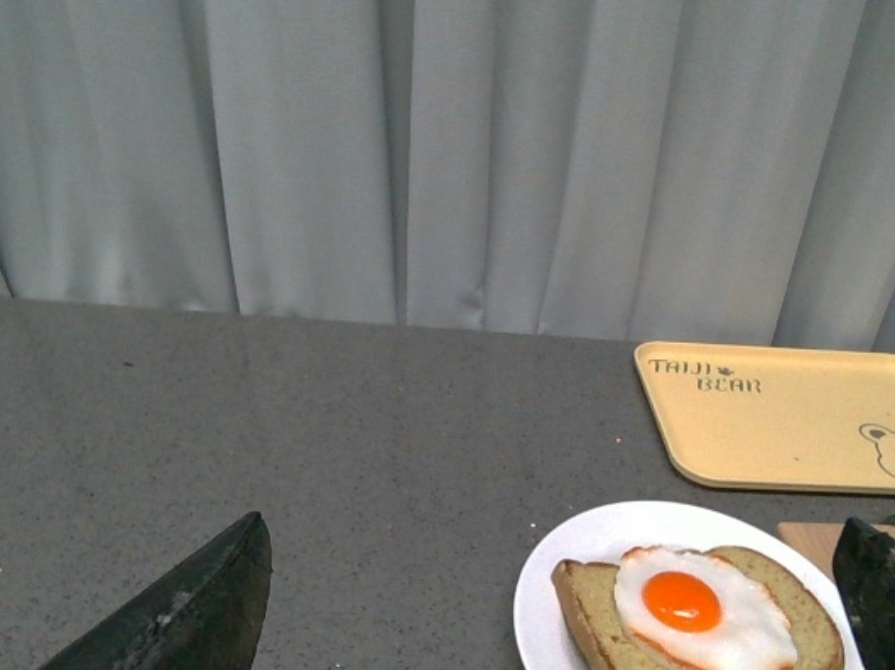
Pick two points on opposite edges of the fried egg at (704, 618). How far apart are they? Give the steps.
Physical size ≈ 9.6 cm
Opposite edges: (618, 576), (795, 664)
Size in pixels = sqrt((795 - 618)^2 + (664 - 576)^2) = 198 px
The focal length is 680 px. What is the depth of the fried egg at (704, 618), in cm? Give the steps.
Distance = focal length * physical size / size in pixels = 680 * 9.6 / 198 = 33.0 cm
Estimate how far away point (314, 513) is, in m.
0.481
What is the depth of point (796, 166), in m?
0.625
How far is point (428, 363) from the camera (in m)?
0.681
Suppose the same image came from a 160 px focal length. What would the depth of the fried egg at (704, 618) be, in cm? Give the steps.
Distance = focal length * physical size / size in pixels = 160 * 9.6 / 198 = 7.8 cm
